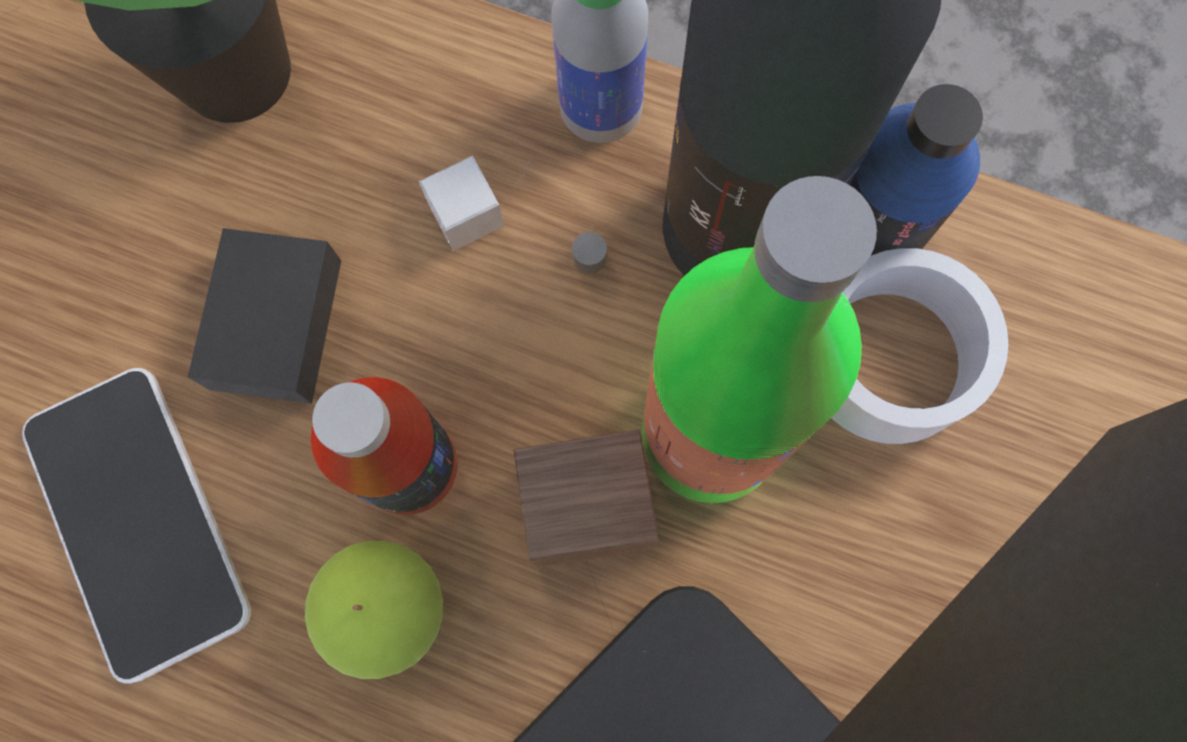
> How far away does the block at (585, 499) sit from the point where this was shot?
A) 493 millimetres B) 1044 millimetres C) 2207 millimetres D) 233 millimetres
A)
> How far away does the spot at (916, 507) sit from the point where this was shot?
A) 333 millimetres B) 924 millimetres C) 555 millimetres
C)
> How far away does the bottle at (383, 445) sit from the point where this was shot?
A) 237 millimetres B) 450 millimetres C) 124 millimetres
B)
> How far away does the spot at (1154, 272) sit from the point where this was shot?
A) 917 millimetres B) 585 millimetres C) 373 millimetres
B)
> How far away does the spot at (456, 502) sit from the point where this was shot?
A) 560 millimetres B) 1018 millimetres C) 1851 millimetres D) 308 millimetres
A)
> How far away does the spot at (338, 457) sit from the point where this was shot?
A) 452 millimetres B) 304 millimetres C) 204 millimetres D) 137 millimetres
A)
